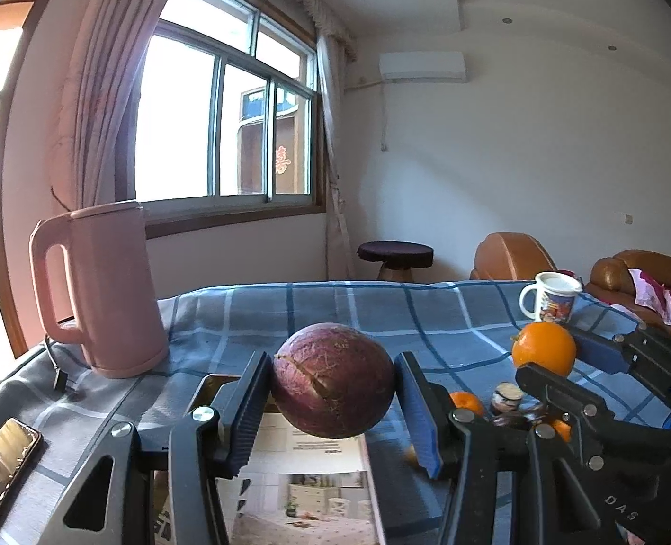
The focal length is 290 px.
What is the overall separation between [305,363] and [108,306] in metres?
0.332

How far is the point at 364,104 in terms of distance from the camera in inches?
97.45

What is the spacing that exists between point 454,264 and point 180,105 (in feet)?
8.024

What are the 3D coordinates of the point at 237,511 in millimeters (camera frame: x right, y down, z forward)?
(-72, 176, 152)

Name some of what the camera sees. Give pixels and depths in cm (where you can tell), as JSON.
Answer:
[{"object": "round purple-brown fruit", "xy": [334, 380], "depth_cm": 9.2}, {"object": "pink tray", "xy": [375, 491]}, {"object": "phone", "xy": [0, 469]}, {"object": "mug", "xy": [552, 299], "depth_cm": 41.3}, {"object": "pink kettle", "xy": [106, 291], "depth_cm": 27.9}]

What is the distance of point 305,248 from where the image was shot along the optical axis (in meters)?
2.327

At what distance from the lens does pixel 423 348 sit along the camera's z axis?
409 millimetres

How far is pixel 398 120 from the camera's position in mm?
2400

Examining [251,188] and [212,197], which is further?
[251,188]

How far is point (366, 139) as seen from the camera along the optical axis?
2566 mm

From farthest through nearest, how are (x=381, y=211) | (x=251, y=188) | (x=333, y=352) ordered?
(x=381, y=211), (x=251, y=188), (x=333, y=352)

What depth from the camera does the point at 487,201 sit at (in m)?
2.259

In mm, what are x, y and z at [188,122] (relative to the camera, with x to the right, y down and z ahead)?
(-747, -779, 1213)

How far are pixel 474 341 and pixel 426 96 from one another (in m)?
2.570

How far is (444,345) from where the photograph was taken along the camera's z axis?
41.7 cm

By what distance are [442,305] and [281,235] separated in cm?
161.4

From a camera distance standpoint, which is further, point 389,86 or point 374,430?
point 389,86

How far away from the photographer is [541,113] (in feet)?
5.948
